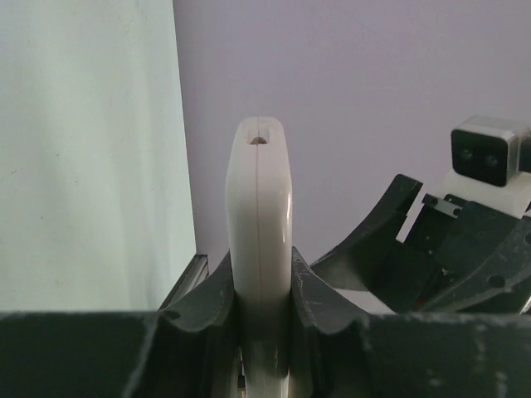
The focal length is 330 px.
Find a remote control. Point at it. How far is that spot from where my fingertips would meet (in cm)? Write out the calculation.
Where the fingertips would meet: pixel (264, 240), depth: about 14.9 cm
Remote control: pixel (259, 225), depth: about 8.2 cm
Forward = object depth - fingertip depth = 8.2 - 14.9 = -6.7 cm
Right of the fingertips: about 0.0 cm
Down from the fingertips: about -1.2 cm
Total distance = sqrt(forward^2 + right^2 + down^2) = sqrt((-6.7)^2 + 0.0^2 + (-1.2)^2) = 6.8 cm
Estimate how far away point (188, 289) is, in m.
0.629
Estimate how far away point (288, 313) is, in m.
0.099
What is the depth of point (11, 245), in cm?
21.9
